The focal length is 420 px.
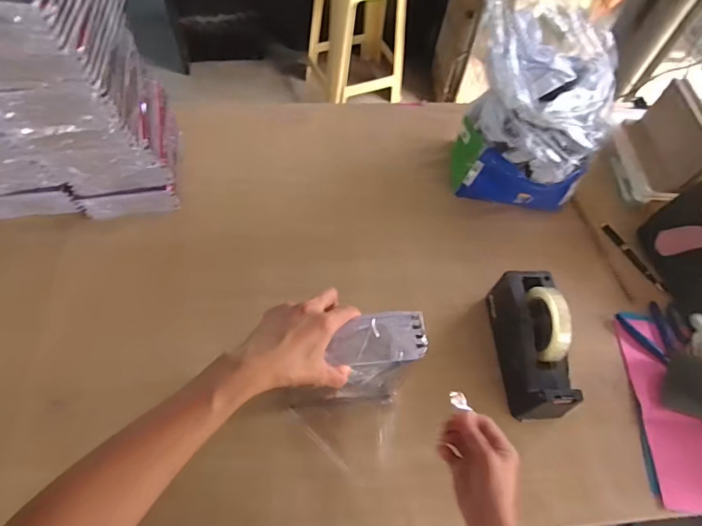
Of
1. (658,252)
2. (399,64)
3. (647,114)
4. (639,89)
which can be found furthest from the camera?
(399,64)

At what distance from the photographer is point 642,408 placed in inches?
25.24

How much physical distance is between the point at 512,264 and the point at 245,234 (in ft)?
1.635

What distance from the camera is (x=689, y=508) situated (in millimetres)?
576

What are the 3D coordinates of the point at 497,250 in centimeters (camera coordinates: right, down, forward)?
(27.9, -2.4, 79.4)

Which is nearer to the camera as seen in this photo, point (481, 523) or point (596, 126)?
point (481, 523)

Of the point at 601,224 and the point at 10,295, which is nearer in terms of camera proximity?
the point at 10,295

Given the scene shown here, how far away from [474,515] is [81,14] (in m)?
0.706

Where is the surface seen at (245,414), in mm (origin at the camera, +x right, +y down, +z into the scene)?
(-143, 205, 565)

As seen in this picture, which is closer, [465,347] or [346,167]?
[465,347]

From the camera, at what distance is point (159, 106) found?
76.0cm

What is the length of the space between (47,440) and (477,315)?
0.697 metres

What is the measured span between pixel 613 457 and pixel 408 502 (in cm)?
31.4

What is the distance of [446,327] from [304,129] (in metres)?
0.548

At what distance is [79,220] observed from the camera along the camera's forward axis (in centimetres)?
69.8

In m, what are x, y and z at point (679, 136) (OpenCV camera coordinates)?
(0.626, -0.241, 0.793)

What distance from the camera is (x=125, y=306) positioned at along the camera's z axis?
2.198ft

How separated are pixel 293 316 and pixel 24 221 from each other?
598 millimetres

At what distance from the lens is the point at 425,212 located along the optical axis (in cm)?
87.0

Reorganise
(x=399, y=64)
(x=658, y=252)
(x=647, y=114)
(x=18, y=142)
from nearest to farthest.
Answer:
(x=18, y=142)
(x=658, y=252)
(x=647, y=114)
(x=399, y=64)

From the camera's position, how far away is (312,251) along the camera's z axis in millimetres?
811

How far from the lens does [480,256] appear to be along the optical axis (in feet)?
2.600

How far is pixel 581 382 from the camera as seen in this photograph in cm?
65.6
